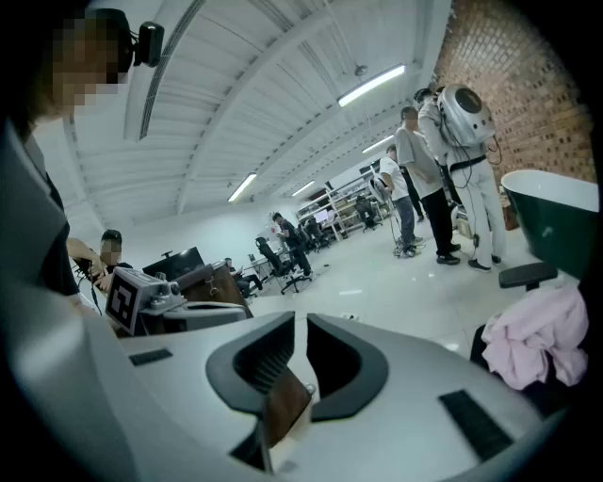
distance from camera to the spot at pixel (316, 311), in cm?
175.4 cm
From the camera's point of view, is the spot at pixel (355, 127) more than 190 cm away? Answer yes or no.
Yes
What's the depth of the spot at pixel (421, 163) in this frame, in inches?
39.6 in
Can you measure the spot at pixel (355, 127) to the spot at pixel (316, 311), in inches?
168.7 in
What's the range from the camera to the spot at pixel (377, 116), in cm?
275.7 cm
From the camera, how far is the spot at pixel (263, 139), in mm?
2367 mm
